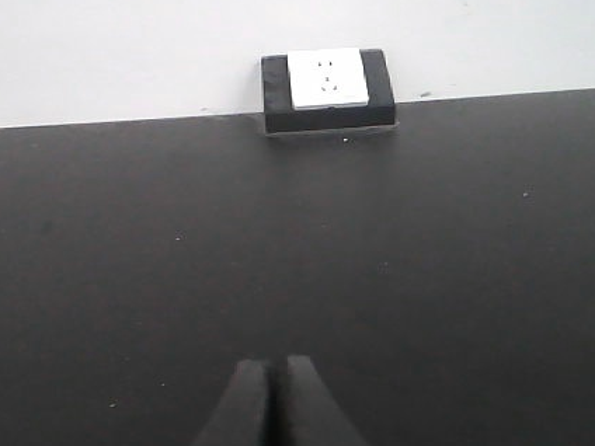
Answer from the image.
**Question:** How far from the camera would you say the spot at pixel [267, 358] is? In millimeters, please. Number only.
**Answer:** 388

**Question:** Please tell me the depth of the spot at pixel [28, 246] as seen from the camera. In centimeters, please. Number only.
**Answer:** 52.6

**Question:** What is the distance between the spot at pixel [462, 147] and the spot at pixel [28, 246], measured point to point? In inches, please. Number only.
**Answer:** 16.5

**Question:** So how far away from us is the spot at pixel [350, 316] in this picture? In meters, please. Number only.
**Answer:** 0.426

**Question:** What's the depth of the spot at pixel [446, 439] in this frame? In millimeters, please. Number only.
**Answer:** 328

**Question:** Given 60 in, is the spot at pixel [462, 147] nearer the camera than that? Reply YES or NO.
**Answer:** YES

